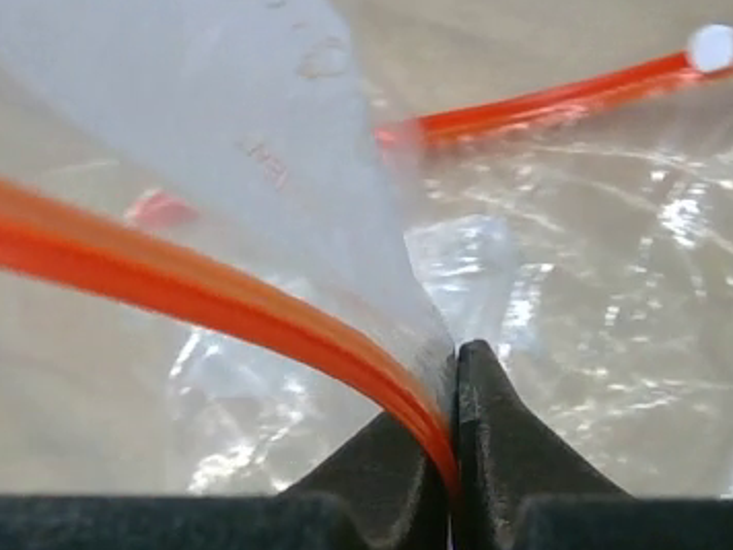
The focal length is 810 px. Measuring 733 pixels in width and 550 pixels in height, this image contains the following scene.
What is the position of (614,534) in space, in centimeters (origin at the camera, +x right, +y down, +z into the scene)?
(1.0, 1.1, 3.3)

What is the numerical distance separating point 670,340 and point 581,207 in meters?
0.06

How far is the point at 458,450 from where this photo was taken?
0.10 meters

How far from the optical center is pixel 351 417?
1.008 feet

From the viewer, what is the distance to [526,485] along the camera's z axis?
0.267 feet

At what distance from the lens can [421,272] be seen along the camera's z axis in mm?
307

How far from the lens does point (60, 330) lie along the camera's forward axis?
35.9 centimetres

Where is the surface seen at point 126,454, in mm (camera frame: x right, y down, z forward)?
(-96, 72, 338)

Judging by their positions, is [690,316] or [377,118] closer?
[690,316]

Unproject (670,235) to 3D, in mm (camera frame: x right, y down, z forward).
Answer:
(108, -14, 276)

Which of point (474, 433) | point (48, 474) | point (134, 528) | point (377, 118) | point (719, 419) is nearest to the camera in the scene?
point (134, 528)

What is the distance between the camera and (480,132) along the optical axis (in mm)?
306

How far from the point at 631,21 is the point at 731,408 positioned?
0.480 ft

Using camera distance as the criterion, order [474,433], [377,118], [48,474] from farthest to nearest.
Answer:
1. [48,474]
2. [377,118]
3. [474,433]

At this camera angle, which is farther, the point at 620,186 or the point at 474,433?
the point at 620,186

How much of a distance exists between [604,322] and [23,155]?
265 millimetres

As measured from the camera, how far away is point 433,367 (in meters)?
0.13

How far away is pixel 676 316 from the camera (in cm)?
27.2

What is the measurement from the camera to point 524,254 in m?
0.29

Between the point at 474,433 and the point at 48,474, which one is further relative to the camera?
the point at 48,474

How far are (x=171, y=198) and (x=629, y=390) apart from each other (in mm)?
201

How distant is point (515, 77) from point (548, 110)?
19mm

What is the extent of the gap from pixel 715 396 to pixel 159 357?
0.22 meters
